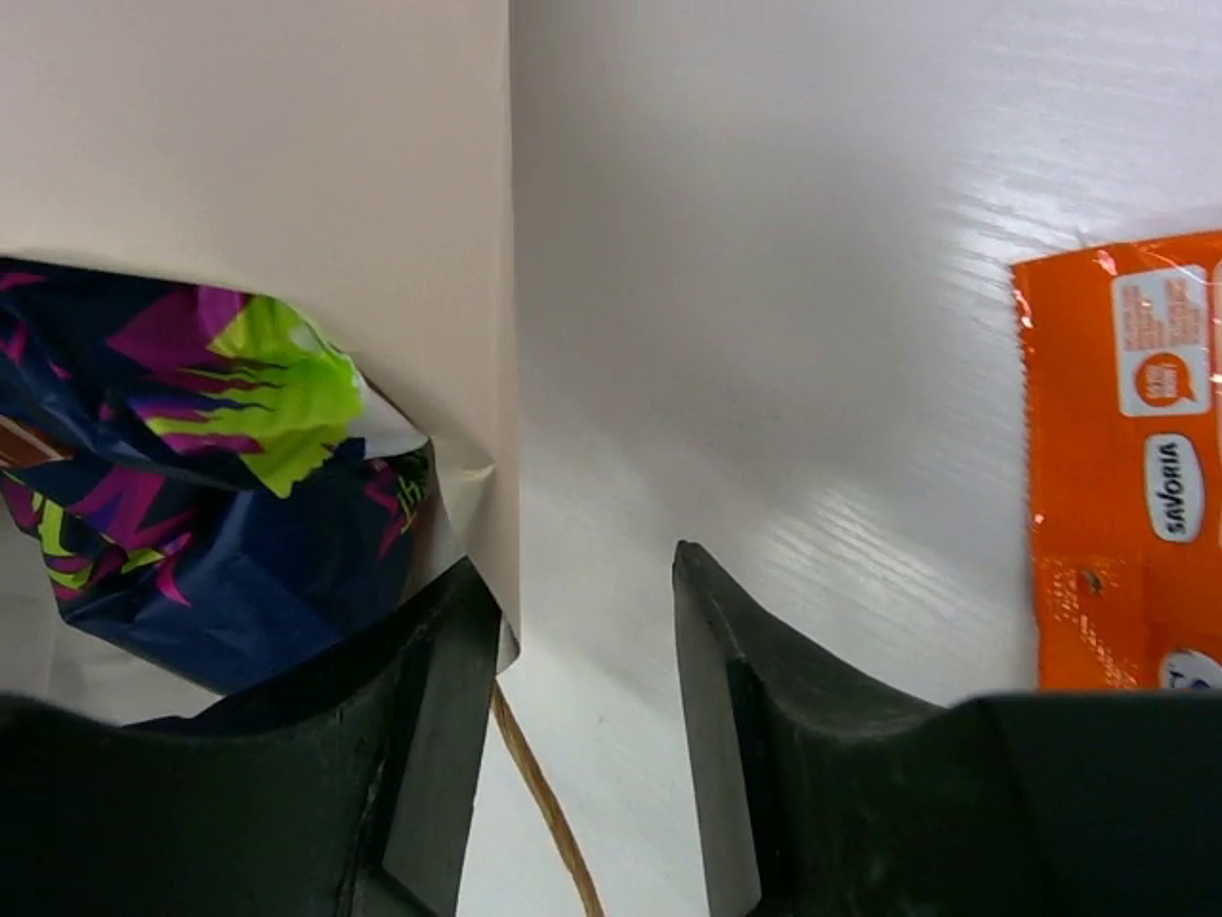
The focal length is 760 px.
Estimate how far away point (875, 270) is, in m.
0.178
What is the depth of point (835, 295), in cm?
18.4
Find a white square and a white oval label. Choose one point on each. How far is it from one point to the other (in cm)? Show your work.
White square: pixel (1159, 367), depth ≈ 14.5 cm
White oval label: pixel (1173, 488), depth ≈ 14.6 cm
Gap across the image ≈ 2.4 cm
Depth gap = 14.6 − 14.5 = 0.1 cm
Distance = √(gap across the image² + depth gap²) = √(2.4² + 0.1²) = 2.4 cm
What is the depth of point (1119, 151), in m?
0.148
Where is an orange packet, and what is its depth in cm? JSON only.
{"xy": [1117, 554], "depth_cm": 15.4}
